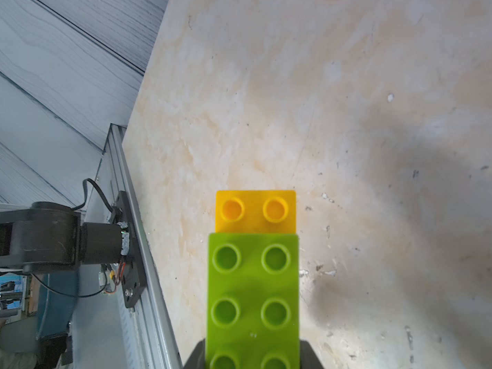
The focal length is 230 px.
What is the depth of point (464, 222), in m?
0.107
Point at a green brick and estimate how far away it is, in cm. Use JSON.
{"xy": [253, 362], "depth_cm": 6.7}
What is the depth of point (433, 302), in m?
0.112
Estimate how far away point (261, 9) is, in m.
0.221
